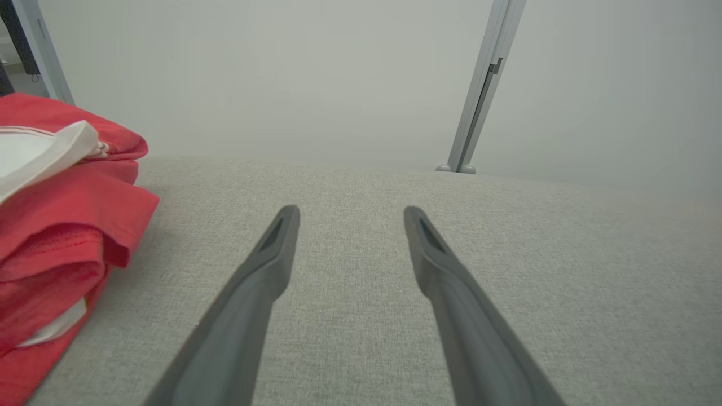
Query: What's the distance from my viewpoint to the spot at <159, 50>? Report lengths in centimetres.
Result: 60.2 centimeters
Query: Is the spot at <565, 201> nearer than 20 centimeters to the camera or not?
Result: no
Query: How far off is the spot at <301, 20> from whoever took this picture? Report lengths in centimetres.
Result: 56.1 centimeters
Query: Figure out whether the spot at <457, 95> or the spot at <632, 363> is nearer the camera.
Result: the spot at <632, 363>
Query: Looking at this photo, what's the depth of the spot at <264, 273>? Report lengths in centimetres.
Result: 7.6 centimeters
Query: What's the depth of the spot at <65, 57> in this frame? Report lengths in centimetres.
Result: 61.4 centimeters
